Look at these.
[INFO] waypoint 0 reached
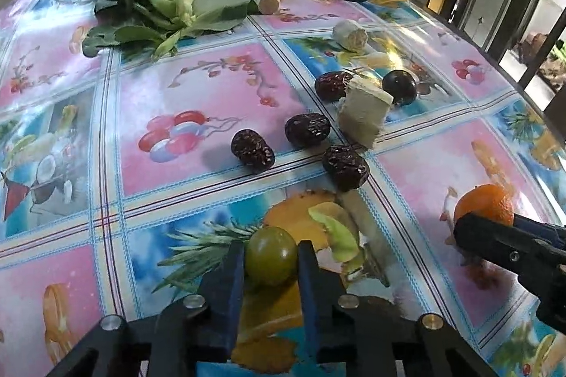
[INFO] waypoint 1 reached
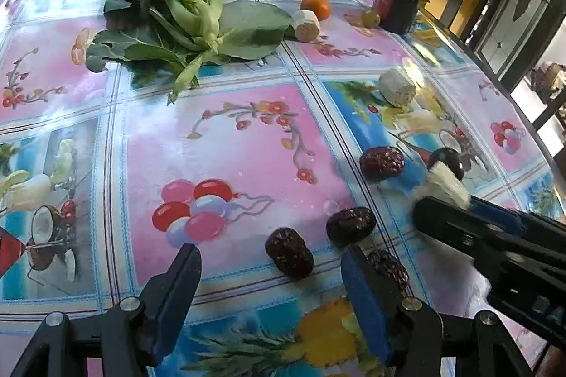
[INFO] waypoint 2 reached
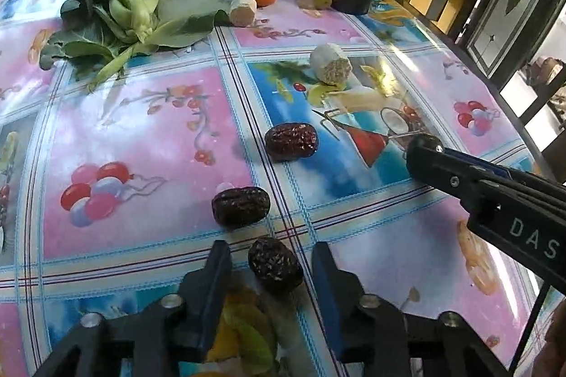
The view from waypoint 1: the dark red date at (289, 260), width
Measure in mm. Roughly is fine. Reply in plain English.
About 16 millimetres, judging by the image.

